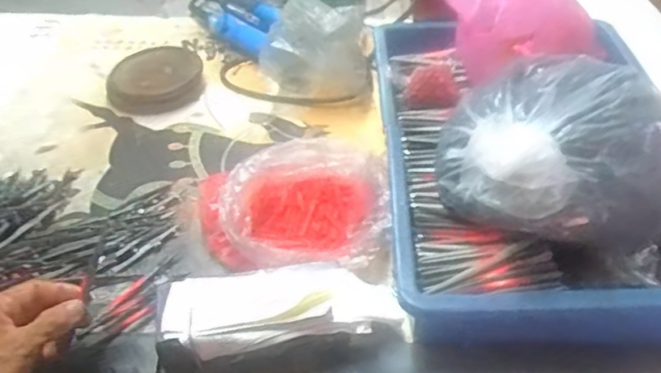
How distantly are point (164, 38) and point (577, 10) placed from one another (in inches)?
20.93

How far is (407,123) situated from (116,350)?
1.156ft

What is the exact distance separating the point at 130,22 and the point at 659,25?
0.717m

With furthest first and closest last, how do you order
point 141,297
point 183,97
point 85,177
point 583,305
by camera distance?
point 183,97 > point 85,177 > point 141,297 > point 583,305

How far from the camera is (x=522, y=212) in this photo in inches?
18.09

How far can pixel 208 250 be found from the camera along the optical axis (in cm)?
56.8

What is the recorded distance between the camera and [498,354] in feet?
1.578

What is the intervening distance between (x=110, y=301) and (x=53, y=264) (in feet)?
0.222

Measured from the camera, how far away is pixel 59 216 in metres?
0.603

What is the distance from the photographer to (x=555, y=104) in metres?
0.499

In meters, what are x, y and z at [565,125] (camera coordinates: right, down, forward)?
(0.185, -0.048, 0.478)

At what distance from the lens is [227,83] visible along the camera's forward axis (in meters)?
0.774

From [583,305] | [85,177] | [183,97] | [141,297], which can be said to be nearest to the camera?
[583,305]

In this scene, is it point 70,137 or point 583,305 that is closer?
point 583,305

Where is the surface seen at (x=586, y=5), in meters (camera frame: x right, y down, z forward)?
(0.336, -0.237, 0.800)

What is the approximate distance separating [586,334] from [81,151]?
0.552 meters

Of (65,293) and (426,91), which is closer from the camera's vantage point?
(65,293)

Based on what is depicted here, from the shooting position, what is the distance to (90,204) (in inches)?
24.68

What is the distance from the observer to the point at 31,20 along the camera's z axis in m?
0.867

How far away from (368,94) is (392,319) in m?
0.341

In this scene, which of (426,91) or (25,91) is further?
(25,91)

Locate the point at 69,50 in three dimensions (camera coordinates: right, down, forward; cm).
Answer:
(-35.7, -18.6, 83.3)

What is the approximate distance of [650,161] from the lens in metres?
0.470
